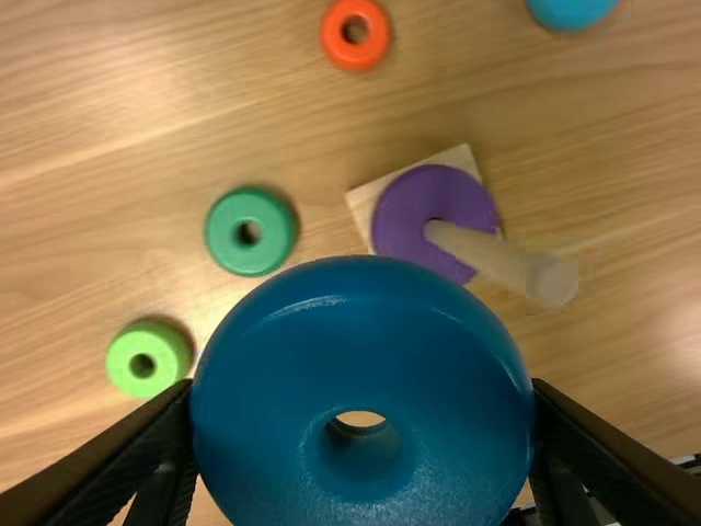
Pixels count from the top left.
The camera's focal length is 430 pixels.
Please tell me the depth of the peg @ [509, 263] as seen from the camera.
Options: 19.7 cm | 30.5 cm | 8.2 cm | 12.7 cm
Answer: 12.7 cm
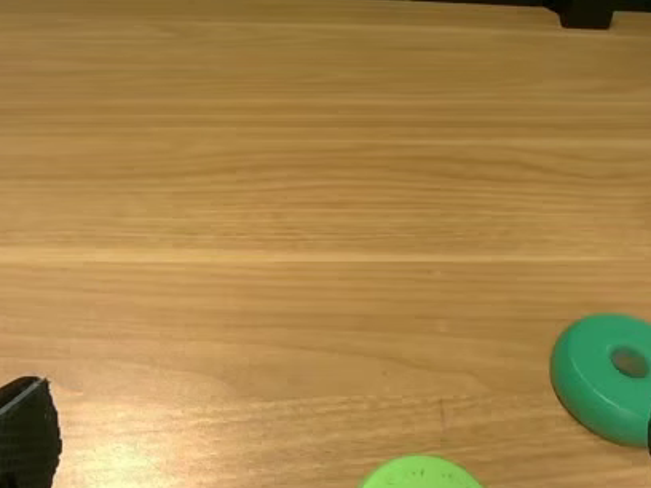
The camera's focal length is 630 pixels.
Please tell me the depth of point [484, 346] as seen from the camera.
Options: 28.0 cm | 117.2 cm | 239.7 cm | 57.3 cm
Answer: 28.0 cm
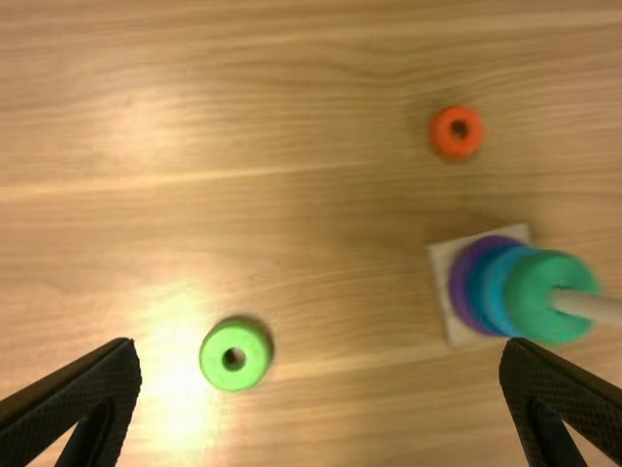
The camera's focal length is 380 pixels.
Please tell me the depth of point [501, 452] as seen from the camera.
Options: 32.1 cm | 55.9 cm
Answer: 32.1 cm
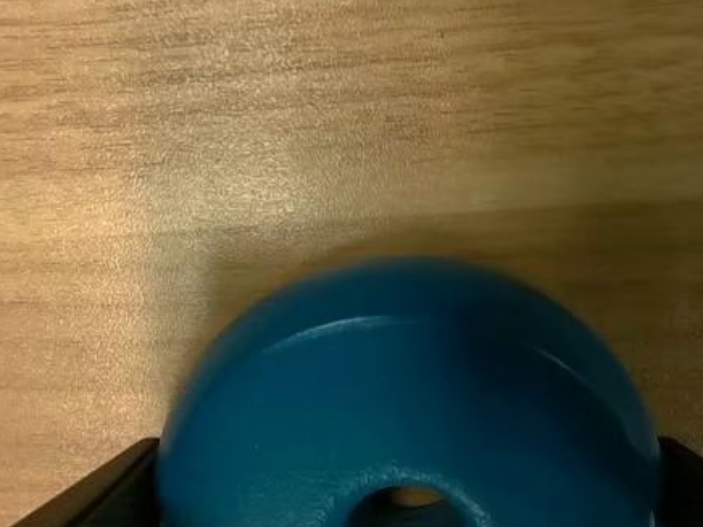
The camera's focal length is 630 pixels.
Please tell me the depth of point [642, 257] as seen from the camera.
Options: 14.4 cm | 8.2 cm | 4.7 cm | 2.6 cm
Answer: 8.2 cm
